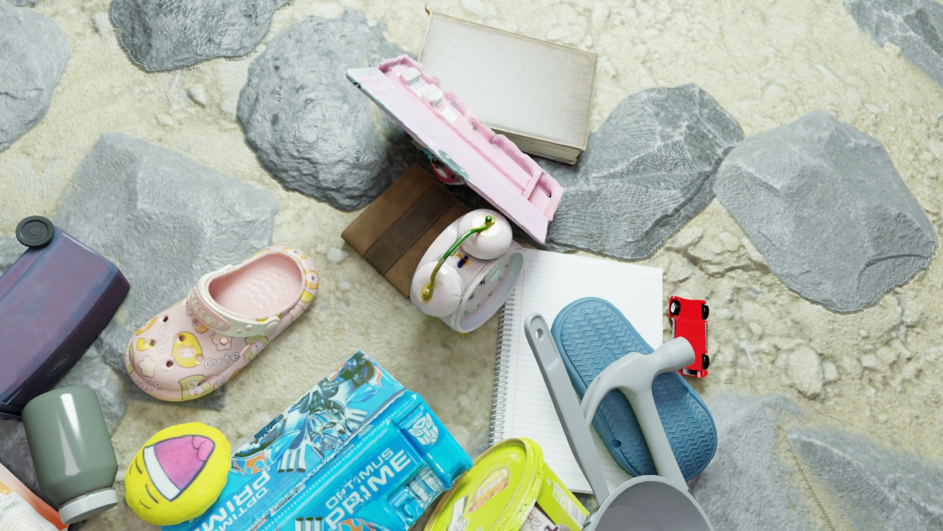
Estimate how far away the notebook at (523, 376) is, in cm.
69.9
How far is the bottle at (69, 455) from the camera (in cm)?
58.8
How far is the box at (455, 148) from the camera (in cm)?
66.8
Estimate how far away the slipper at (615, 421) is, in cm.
66.4
